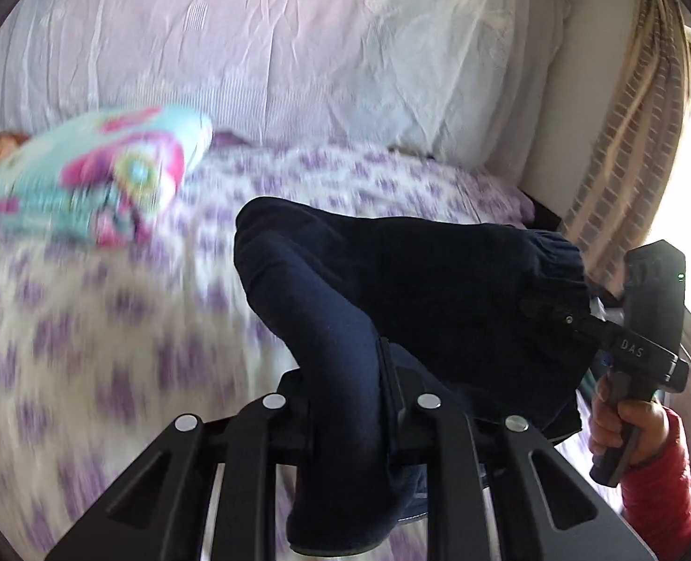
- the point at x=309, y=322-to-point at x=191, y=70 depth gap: 0.364 m
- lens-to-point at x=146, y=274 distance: 0.274 m
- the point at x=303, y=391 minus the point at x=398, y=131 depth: -0.579 m
